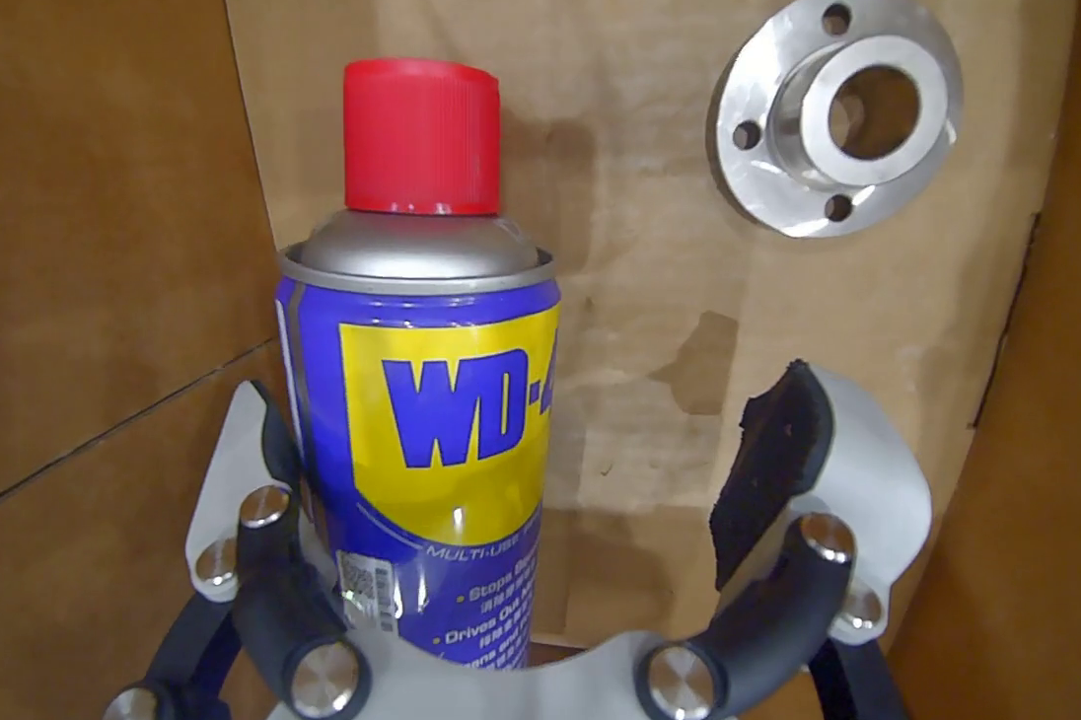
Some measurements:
Operator: To hold on to the round metal flange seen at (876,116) for as long as possible while panning, which way should the camera go, left or right?
Robot: right
Operator: Seen by the camera, which item is not farther left, the round metal flange or the red cap seen at (419,124)?
Robot: the round metal flange
Operator: Photographed from the same distance, which would take up more pixels in the image, the round metal flange or the red cap seen at (419,124)?
Robot: the round metal flange
